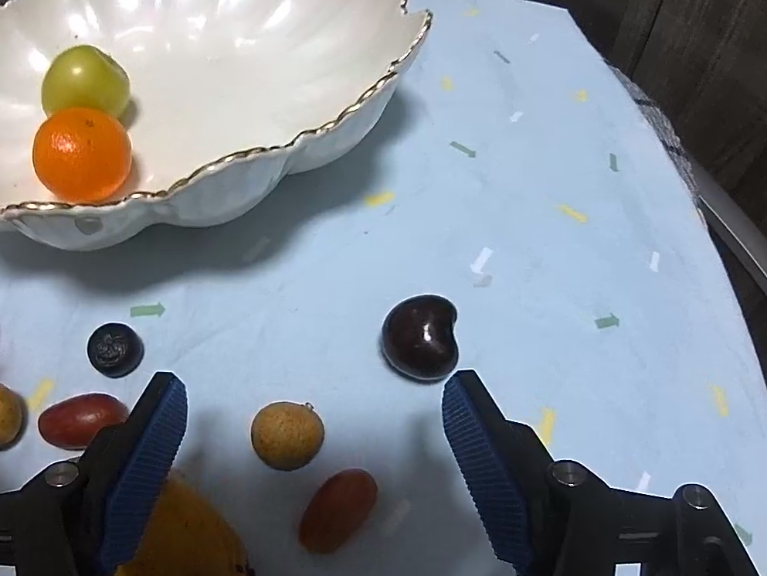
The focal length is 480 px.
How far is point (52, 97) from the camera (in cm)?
20.6
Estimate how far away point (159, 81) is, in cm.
26.6
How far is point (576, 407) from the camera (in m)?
0.15
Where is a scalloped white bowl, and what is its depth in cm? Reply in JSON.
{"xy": [261, 49], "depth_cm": 28.3}
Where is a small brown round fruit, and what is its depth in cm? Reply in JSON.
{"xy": [287, 434], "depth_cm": 13.9}
